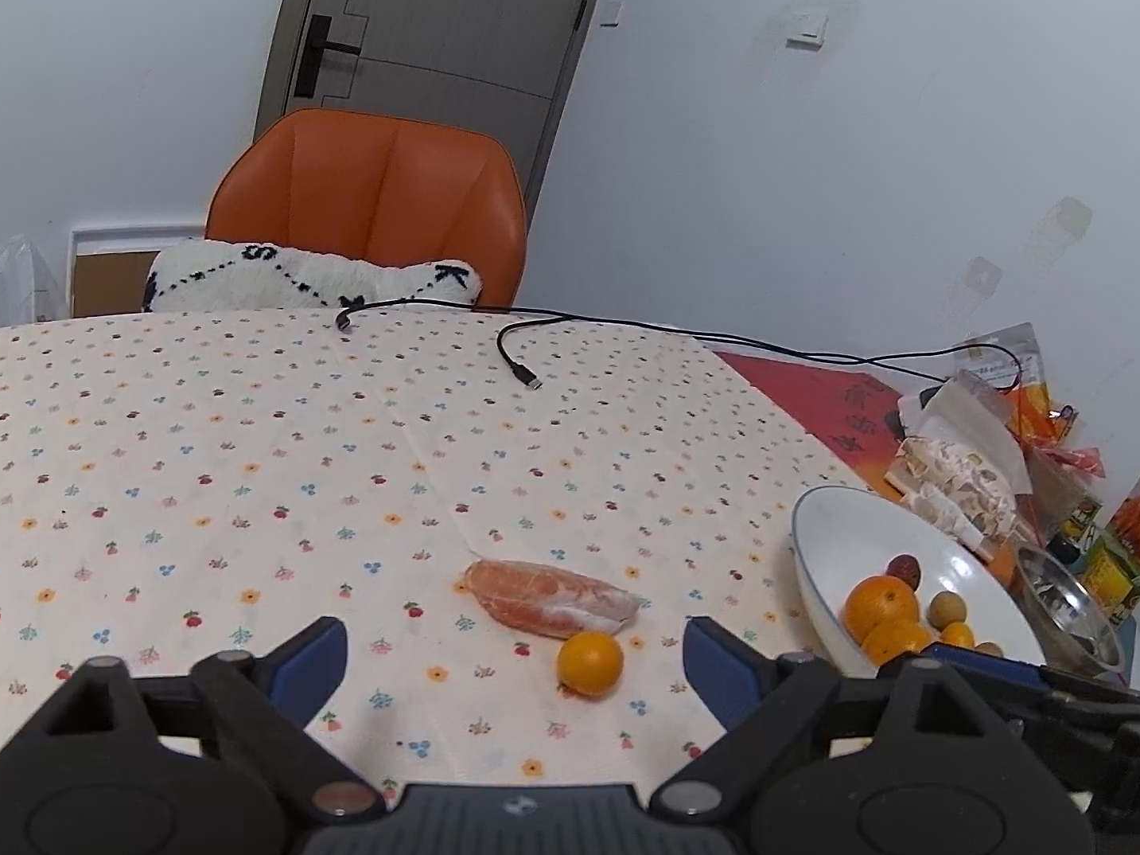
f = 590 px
Pulling the white plate located at 848,532 toward the side edge of the photo it's farthest from: left or right?
(A) right
(B) left
(B)

Suppose two copies of the white plate located at 848,532 slid sideways at the same speed in opposite directions. Which way, left or right, is the one that exits the photo first going?
(A) left
(B) right
(B)

